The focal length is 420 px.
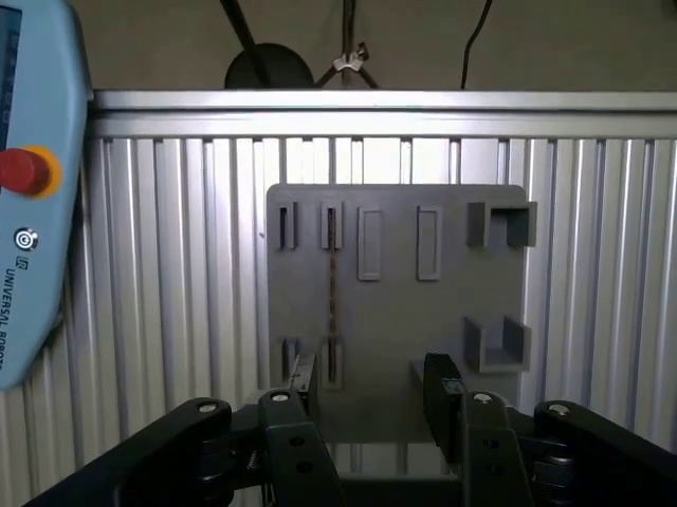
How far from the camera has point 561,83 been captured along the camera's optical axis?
43.89 inches

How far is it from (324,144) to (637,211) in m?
0.26

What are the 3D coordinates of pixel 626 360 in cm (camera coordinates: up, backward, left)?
(-8.8, -35.3, -24.6)

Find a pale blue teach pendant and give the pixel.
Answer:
(32, 210)

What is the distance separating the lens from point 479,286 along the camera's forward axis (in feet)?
1.11

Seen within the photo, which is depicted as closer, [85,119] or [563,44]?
[85,119]

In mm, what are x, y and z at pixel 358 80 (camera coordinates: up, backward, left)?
(370, -869, -39)

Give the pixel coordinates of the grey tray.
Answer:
(396, 318)

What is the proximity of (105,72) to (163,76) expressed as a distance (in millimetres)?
154

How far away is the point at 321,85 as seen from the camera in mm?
860

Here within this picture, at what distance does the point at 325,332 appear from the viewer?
0.34 meters

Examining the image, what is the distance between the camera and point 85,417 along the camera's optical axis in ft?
1.15

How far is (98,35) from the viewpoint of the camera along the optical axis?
1.08 meters

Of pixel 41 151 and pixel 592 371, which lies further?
pixel 592 371

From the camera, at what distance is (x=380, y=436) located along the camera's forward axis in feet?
1.16

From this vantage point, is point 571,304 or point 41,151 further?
point 571,304

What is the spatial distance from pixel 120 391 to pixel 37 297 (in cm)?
10.3

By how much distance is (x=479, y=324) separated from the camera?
1.046 feet

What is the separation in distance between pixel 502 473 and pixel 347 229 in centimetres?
26.4
